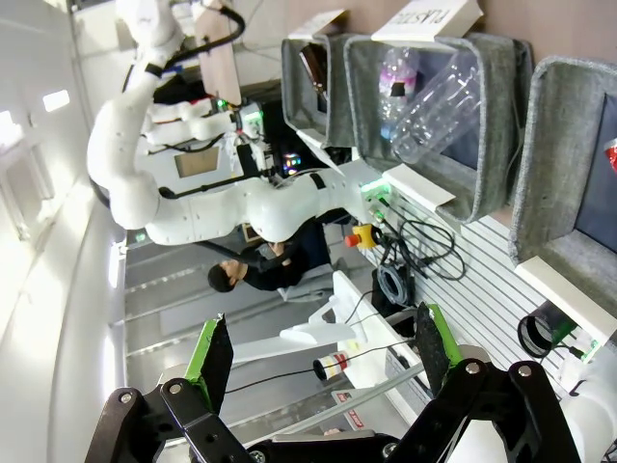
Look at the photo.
Please estimate how far the surface at (502, 34) lies from the surface at (368, 150).
[a] 0.31 m
[b] 0.47 m

a

Guess how far the surface at (249, 40) is from the lens.
[a] 2.49 m
[b] 3.62 m
[c] 1.72 m

c

need distance the surface at (29, 140) to the surface at (38, 183)
[a] 0.85 m
[b] 0.40 m
[c] 1.83 m
[d] 0.19 m

b

dist the surface at (249, 40) to the surface at (335, 48)?
[a] 0.71 m
[b] 1.43 m
[c] 1.01 m

b

I'd like the distance from the camera to the surface at (38, 183).
[a] 11.39 m
[b] 5.20 m
[c] 2.37 m

c

whats closer to the camera the surface at (263, 80) or the surface at (335, 48)
[a] the surface at (263, 80)
[b] the surface at (335, 48)

b

What distance separates the surface at (368, 150) from the camera?
[a] 2.08 m
[b] 0.60 m
[c] 0.32 m
[d] 1.11 m

b

